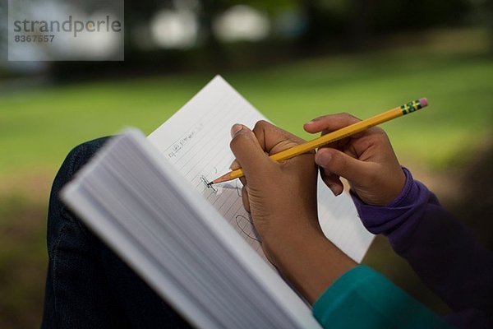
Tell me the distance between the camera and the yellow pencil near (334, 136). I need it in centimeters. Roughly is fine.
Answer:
63
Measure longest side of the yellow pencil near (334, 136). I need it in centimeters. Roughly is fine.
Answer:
17
